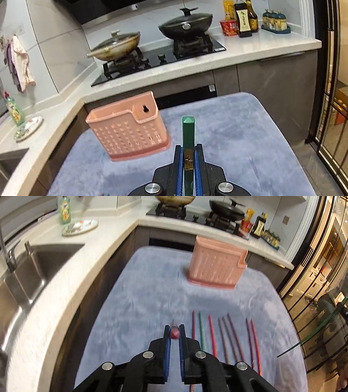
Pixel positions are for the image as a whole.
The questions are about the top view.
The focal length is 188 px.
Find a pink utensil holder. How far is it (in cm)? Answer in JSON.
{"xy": [130, 133], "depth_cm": 44.7}
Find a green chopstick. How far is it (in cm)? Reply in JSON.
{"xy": [188, 134], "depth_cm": 11.0}
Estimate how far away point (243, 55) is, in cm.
82.5
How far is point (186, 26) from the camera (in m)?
0.900
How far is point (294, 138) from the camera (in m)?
1.193
